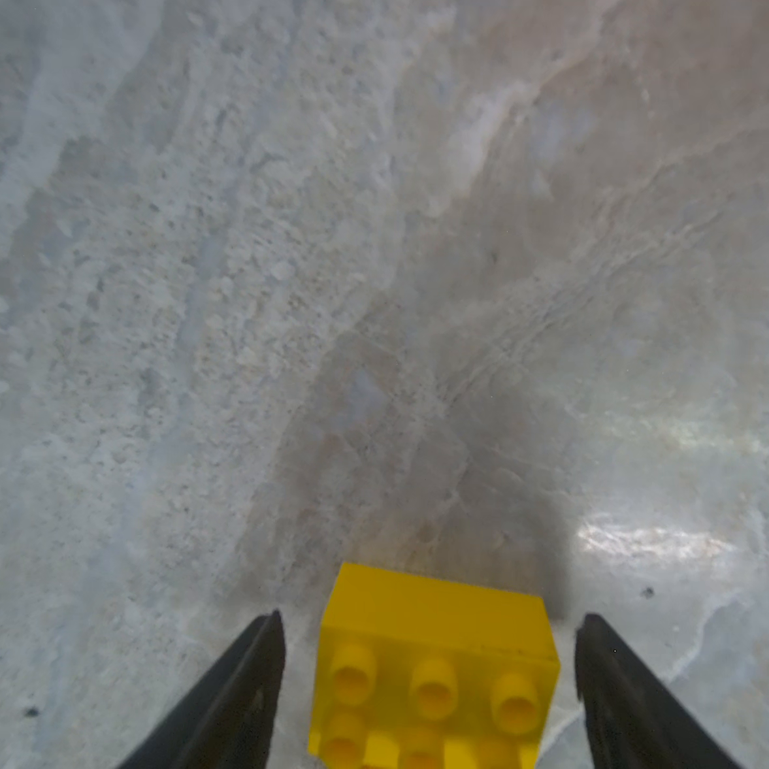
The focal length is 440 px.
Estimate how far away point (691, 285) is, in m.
0.09
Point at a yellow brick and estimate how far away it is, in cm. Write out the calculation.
Location: (436, 656)
Endpoints: (317, 662), (549, 703)
Span in the image = sqrt((549 - 317)^2 + (703 - 662)^2) = 236 px
Actual span: about 4.6 cm
Distance from the camera = focal length * actual span / span in the image = 440 * 4.6 / 236 = 8.6 cm
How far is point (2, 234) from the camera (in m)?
0.09
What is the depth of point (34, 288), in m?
0.09
